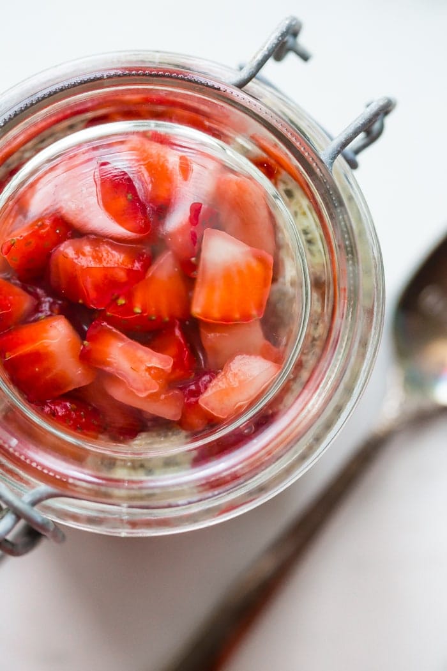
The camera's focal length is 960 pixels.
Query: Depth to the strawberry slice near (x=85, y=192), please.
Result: The camera is 16.9 centimeters from the strawberry slice near (x=85, y=192).
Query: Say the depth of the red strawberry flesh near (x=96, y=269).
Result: Around 16.5 centimeters.
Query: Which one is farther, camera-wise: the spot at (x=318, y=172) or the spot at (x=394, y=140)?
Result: Farther: the spot at (x=394, y=140)
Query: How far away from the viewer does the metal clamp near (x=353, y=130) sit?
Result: I'd say 16.3 centimeters.
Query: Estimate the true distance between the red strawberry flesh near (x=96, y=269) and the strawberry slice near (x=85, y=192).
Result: 1.4 centimeters
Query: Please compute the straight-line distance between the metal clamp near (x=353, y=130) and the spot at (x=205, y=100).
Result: About 2.7 centimeters apart.
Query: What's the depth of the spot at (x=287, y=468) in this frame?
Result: Roughly 17.0 centimeters from the viewpoint.
